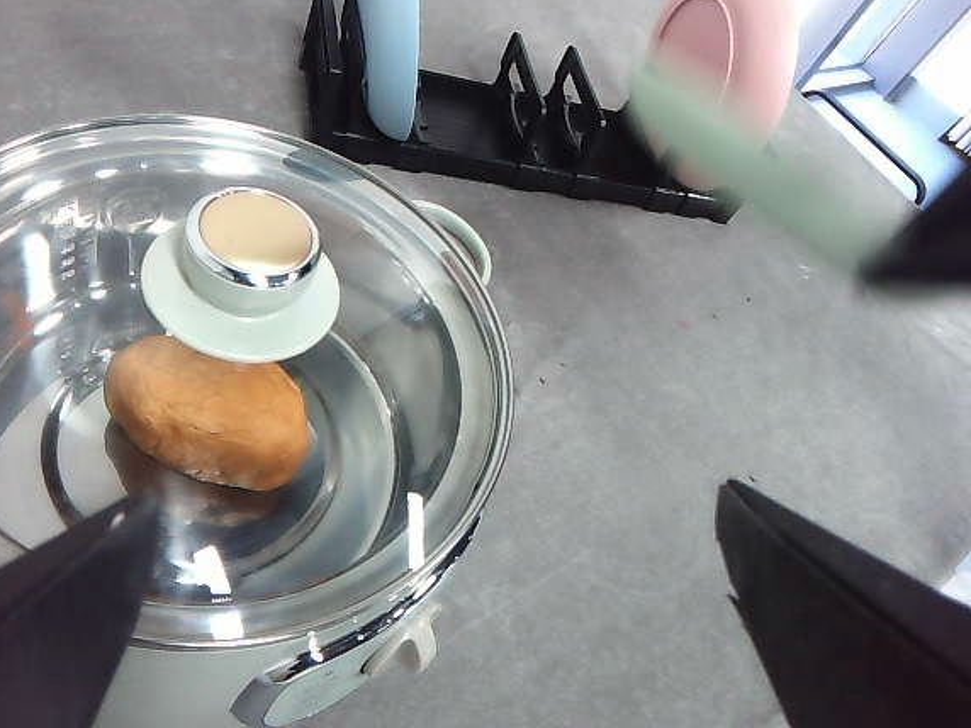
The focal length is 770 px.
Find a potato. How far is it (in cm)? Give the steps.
Pixel: (226, 423)
Endpoints: (104, 387), (310, 440)
Size in pixels = √((310 − 104)² + (440 − 387)²) = 213 px
Physical size ≈ 9.1 cm
Distance = focal length × physical size / size in pixels = 770 × 9.1 / 213 = 32.9 cm
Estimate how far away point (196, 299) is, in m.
0.27
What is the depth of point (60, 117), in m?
0.54
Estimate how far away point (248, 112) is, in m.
0.61
